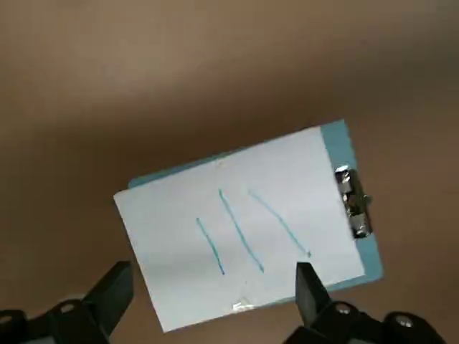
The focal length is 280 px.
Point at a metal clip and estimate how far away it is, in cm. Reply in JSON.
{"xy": [356, 201], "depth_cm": 36.9}
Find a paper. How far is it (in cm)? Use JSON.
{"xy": [220, 229], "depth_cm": 38.9}
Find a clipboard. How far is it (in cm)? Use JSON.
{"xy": [335, 134], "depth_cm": 37.0}
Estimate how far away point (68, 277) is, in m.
0.411
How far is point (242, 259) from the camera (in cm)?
38.9
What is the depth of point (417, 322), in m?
0.087
